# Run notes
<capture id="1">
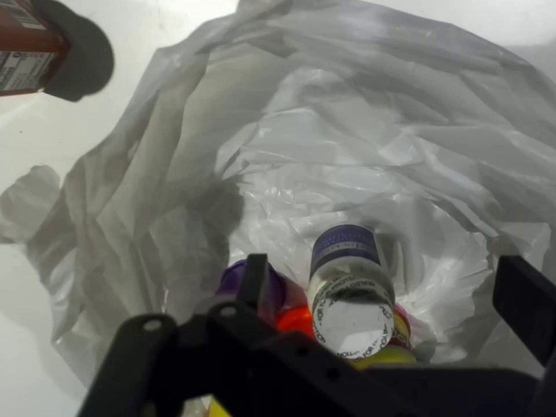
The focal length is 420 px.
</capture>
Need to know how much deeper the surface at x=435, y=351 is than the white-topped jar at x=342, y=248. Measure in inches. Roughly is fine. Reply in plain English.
It's 2 inches deeper.

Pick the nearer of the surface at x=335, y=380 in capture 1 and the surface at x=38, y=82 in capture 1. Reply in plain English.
That would be the surface at x=335, y=380 in capture 1.

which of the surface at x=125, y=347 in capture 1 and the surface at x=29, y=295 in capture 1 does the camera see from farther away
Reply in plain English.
Looks like the surface at x=29, y=295 in capture 1.

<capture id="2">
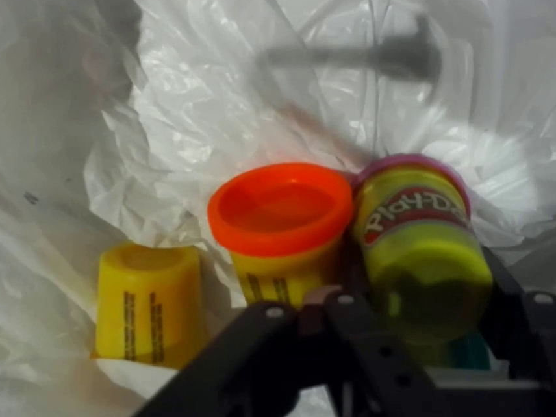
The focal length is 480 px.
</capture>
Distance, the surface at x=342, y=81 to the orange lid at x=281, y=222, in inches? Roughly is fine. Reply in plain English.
Around 2 inches.

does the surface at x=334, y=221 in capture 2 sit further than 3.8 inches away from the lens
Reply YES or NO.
YES

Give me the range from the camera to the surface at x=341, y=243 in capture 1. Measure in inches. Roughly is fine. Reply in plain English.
It's about 10 inches away.

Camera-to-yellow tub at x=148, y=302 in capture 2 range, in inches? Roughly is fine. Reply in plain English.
7 inches or so.

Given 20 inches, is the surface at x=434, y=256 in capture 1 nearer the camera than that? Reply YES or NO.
YES

